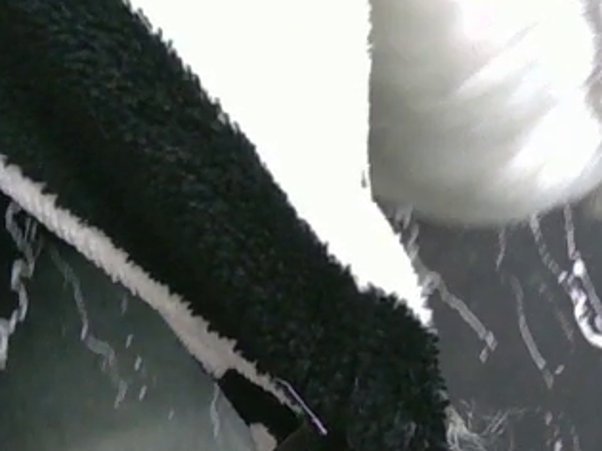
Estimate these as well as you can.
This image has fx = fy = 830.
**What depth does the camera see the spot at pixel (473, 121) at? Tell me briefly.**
Along the camera's viewing axis, the spot at pixel (473, 121) is 5.8 in out.

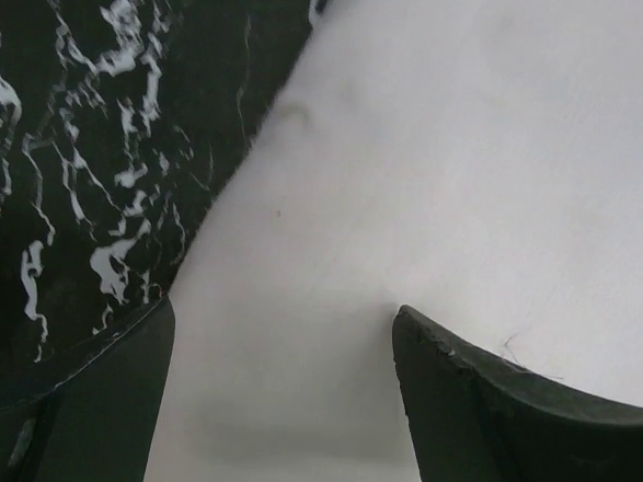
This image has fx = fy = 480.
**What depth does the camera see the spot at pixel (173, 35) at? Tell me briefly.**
Along the camera's viewing axis, the spot at pixel (173, 35) is 12.3 in out.

